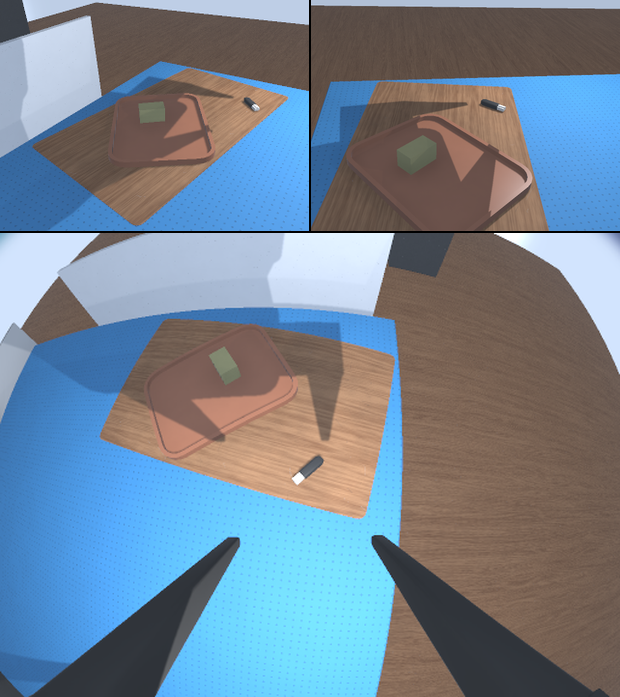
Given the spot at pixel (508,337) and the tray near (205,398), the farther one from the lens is the spot at pixel (508,337).
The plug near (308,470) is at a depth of 15.4 inches.
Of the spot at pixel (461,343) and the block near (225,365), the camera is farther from the spot at pixel (461,343).
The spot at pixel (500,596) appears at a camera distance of 45.5 inches.
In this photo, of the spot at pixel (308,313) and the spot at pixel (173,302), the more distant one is the spot at pixel (173,302).
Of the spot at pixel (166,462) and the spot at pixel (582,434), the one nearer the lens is the spot at pixel (166,462).
